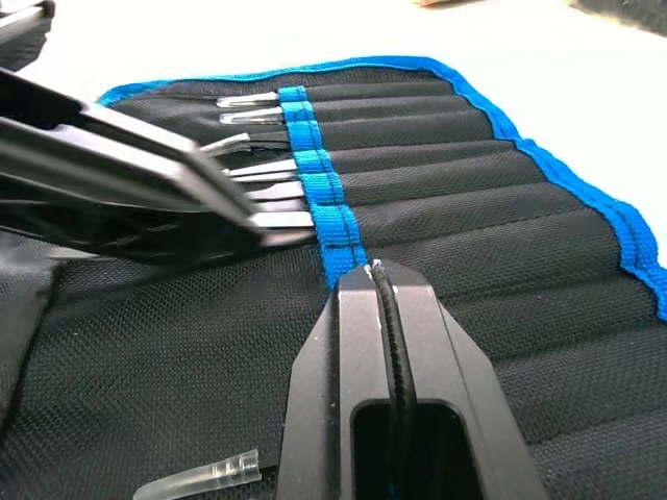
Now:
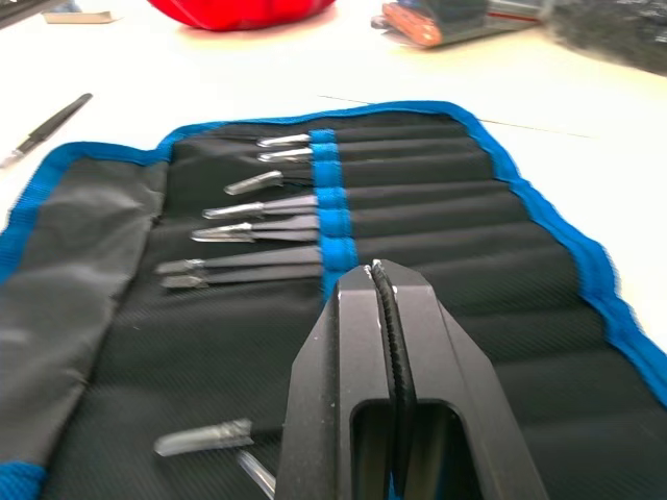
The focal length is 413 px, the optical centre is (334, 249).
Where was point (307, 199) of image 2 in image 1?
[286, 163]
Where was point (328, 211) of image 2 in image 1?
[314, 176]
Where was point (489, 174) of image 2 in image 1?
[488, 133]
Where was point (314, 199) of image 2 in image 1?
[294, 163]
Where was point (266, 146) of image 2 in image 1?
[227, 106]
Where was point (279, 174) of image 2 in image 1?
[246, 137]
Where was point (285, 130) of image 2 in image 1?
[246, 88]
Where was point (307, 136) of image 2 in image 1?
[275, 95]
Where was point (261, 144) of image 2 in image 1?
[220, 104]
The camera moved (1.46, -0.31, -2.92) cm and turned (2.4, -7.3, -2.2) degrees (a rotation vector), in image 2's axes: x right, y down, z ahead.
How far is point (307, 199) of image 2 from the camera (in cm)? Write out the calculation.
Match in image 1: (286, 163)
Lens distortion: small
Without the rotation = (286, 163) rotated by (-2.4, 7.3, 2.2) degrees = (342, 181)
Parallax in x = 342 − 307 = 35 px
Pixels from centre = 342 − 334 = 8 px
Depth = (focal length × move right − pixels from centre × move ahead) / parallax = (413 × 1.46 − 8 × (-2.92)) / 35 = (602.98 − (-23.36)) / 35 = 626.34 / 35 = 17.9 cm
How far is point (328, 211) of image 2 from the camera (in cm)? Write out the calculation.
Match in image 1: (314, 176)
Lens distortion: small
Without the rotation = (314, 176) rotated by (-2.4, 7.3, 2.2) degrees = (369, 194)
Parallax in x = 369 − 328 = 41 px
Pixels from centre = 369 − 334 = 35 px
Depth = (focal length × move right − pixels from centre × move ahead) / parallax = (413 × 1.46 − 35 × (-2.92)) / 41 = (602.98 − (-102.2)) / 41 = 705.18 / 41 = 17.2 cm
